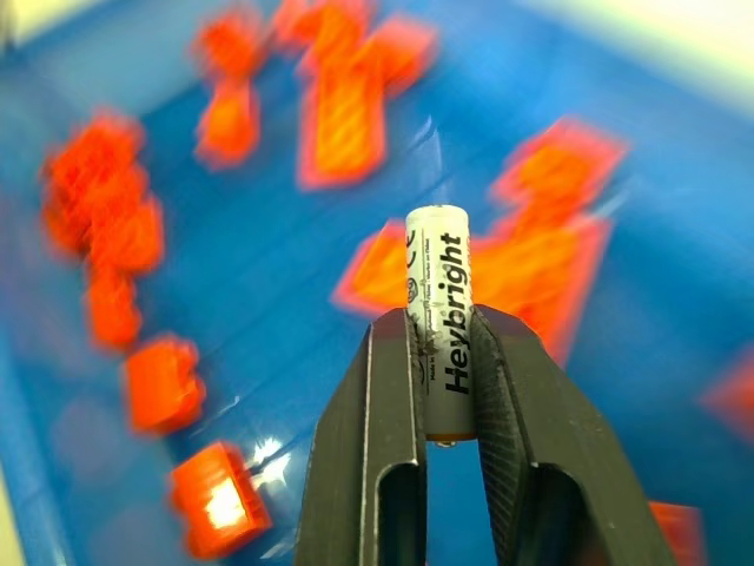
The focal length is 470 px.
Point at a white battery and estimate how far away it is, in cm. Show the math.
Position in the image: (438, 272)
Opposite edges: (438, 205), (442, 441)
Span in the image = sqrt((442 - 438)^2 + (441 - 205)^2) = 236 px
Actual span ≈ 4.9 cm
Depth = focal length * actual span / span in the image = 470 * 4.9 / 236 = 9.8 cm
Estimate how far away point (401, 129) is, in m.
0.22
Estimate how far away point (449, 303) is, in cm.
9.2
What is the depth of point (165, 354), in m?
0.18
